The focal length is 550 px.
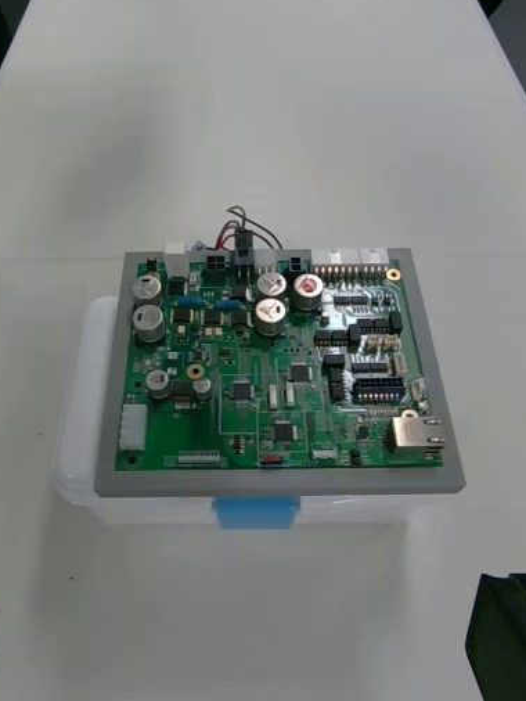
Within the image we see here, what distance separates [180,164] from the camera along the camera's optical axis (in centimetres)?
62.4

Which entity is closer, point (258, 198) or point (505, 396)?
point (505, 396)

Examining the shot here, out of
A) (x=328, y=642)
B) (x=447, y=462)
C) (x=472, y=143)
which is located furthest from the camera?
(x=472, y=143)

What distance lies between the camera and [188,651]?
367mm

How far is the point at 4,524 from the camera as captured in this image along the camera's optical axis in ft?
1.322

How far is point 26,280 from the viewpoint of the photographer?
52.7 centimetres

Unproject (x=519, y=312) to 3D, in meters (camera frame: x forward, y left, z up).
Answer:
(0.520, -0.241, 0.036)

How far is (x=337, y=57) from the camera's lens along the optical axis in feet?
2.455

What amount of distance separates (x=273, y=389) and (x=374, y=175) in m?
0.403

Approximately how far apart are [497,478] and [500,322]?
154mm

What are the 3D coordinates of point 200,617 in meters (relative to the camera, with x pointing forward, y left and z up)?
(0.378, 0.043, -0.182)

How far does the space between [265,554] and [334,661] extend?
80 mm

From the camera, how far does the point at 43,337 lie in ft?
1.611

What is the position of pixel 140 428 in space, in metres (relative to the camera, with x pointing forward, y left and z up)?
(0.286, 0.065, -0.041)

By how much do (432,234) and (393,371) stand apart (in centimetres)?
30.7

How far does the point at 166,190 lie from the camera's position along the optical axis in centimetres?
60.0

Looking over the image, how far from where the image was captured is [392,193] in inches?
23.78

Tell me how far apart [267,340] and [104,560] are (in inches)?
8.24

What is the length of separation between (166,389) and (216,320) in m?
0.056

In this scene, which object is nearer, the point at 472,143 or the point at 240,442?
the point at 240,442

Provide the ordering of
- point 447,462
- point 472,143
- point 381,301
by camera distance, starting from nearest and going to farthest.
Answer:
point 447,462 → point 381,301 → point 472,143

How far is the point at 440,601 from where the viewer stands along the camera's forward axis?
1.271ft

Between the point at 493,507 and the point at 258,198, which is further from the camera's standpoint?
the point at 258,198
